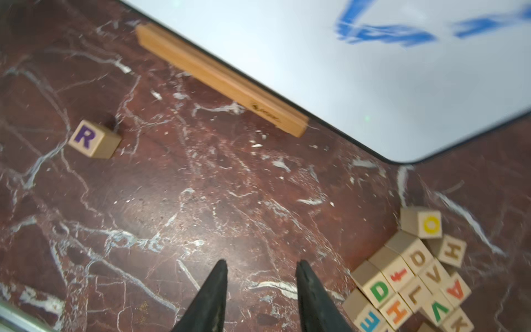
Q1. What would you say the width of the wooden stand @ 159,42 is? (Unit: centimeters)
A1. 2.5

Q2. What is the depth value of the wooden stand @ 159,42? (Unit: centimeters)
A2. 18.6

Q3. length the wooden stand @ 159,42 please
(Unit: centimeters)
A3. 19.2

